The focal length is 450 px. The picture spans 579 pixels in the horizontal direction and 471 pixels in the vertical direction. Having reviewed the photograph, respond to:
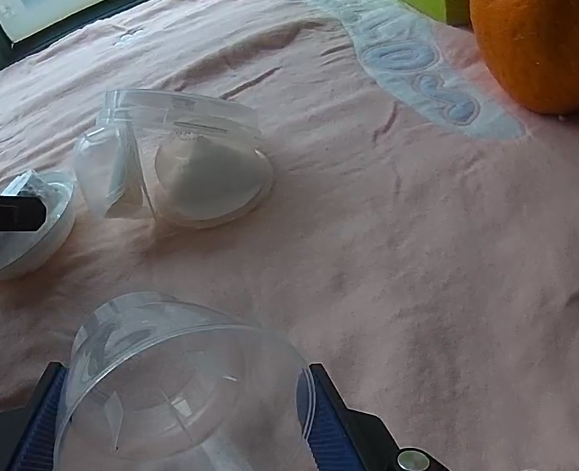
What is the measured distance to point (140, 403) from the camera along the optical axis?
0.131 m

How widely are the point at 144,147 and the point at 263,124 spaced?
98 mm

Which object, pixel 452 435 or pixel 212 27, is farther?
pixel 212 27

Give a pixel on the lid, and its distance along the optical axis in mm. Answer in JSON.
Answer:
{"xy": [53, 234], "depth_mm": 223}

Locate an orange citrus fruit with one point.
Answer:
(543, 1)

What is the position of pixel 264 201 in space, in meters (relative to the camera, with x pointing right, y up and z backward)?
(-0.013, 0.018, -0.236)

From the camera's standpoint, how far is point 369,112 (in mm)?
272

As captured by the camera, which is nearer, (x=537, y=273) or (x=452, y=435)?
(x=452, y=435)

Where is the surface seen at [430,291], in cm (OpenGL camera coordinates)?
(6.0, -2.2, -18.0)

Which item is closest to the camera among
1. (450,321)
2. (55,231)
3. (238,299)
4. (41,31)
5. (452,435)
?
(452,435)

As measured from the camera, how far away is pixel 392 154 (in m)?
0.243

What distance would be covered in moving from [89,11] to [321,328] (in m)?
0.648

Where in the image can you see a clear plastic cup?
(181,413)

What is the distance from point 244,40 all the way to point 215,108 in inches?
7.36

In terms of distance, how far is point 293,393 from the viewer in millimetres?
124

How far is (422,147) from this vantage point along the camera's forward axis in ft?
0.792

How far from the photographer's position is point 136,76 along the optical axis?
0.385 meters

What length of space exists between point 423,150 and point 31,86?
18.15 inches

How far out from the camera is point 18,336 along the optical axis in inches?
7.95

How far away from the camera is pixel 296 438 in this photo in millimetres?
116
